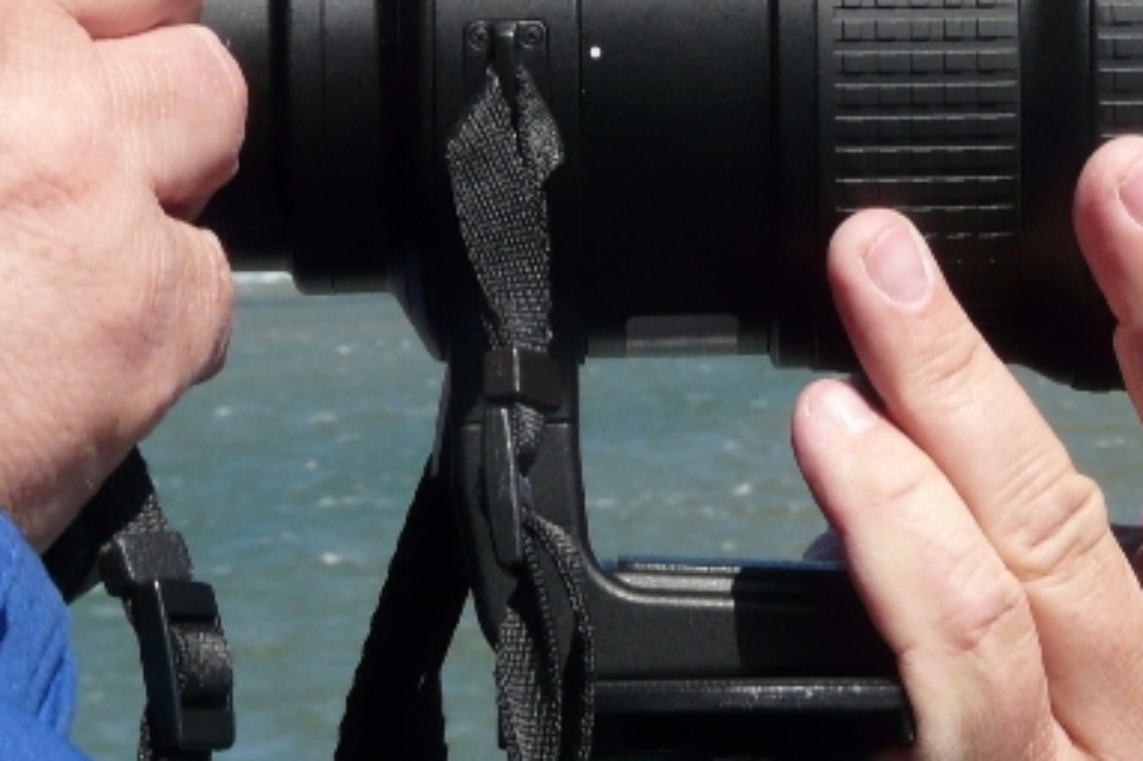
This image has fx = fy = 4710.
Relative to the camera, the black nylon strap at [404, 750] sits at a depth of 33.1 inches.
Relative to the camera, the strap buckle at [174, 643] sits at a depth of 30.1 inches.
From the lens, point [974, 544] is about 32.3 inches away.
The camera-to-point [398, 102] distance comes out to 33.0 inches.
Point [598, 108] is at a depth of 32.9 inches.
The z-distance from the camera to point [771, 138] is 33.3 inches.
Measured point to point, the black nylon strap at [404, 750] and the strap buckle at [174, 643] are 3.3 inches apart.
